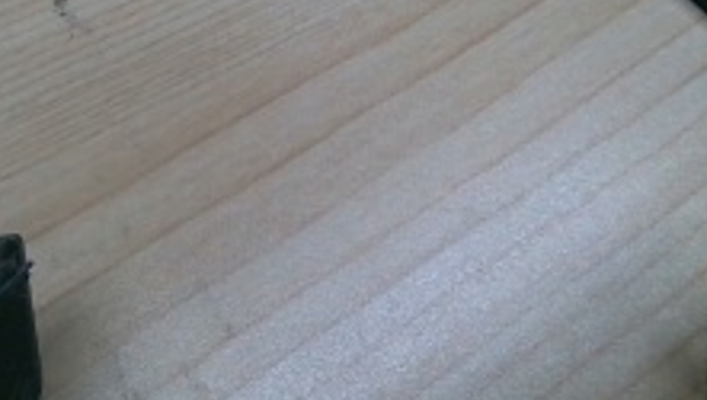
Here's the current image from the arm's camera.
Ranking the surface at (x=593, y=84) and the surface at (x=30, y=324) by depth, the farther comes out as the surface at (x=593, y=84).
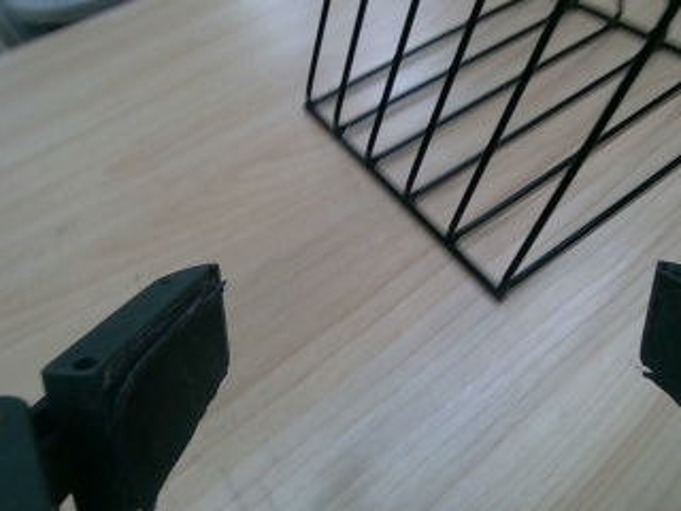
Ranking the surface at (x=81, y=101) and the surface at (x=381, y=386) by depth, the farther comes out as the surface at (x=81, y=101).
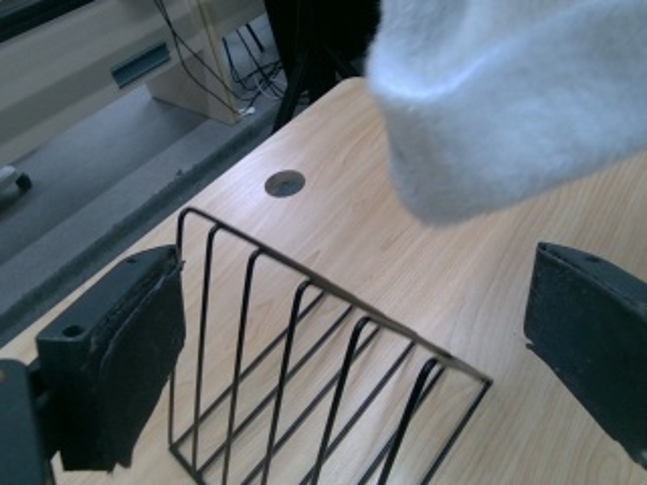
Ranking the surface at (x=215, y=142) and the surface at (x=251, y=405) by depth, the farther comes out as the surface at (x=215, y=142).
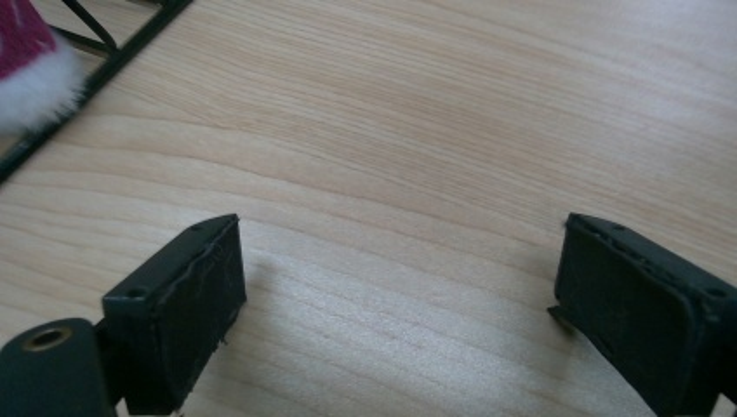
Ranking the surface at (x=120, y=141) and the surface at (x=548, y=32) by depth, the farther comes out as the surface at (x=548, y=32).
